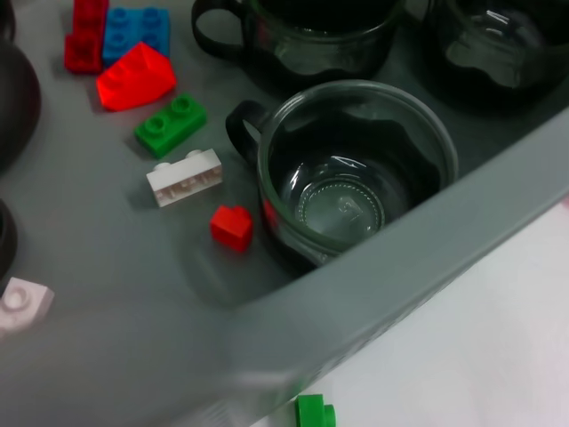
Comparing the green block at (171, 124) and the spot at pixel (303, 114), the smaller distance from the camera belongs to the spot at pixel (303, 114).
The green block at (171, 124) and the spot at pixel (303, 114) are 6.9 cm apart.
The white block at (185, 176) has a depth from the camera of 23.8 cm.
